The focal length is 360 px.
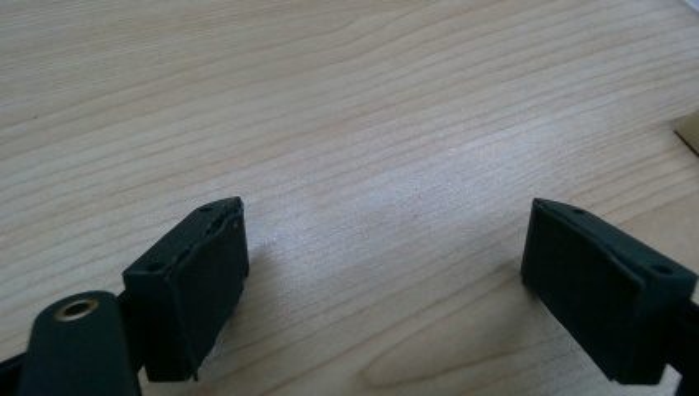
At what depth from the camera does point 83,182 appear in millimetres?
120

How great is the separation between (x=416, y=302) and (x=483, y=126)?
2.70 inches

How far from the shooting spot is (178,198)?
0.12 m

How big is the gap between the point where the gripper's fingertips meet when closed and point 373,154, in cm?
2.5

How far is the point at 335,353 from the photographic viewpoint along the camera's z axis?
0.10m

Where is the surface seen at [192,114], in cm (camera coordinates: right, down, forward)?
(-5.9, -3.1, 13.3)

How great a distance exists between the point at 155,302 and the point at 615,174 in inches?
5.42

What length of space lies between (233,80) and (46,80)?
0.08m

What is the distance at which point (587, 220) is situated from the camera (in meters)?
0.08

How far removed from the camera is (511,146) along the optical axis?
124mm

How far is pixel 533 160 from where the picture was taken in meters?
0.12

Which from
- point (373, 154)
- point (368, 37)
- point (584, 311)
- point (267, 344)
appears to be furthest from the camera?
point (368, 37)

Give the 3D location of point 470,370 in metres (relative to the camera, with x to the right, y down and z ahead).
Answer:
(0.032, 0.045, 0.093)

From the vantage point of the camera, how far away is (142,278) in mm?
60

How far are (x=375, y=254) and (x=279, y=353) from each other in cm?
3.8

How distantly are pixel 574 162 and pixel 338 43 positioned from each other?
0.10 metres

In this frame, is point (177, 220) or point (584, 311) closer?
point (584, 311)

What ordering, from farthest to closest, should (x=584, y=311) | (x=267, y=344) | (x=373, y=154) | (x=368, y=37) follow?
(x=368, y=37)
(x=373, y=154)
(x=267, y=344)
(x=584, y=311)

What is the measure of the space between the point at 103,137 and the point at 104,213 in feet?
0.10

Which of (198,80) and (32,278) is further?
(198,80)

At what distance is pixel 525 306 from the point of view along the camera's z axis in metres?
0.10

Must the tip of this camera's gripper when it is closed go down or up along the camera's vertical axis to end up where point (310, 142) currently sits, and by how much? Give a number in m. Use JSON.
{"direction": "up", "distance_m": 0.027}

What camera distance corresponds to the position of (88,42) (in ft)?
0.50

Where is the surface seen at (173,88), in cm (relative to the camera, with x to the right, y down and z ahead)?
(-6.9, -4.3, 14.0)

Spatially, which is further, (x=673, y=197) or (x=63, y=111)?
(x=63, y=111)

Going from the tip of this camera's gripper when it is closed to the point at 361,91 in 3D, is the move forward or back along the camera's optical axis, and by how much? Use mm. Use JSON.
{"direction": "forward", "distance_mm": 24}

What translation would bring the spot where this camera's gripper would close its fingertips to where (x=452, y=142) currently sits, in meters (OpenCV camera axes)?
(0.026, -0.027, 0.012)
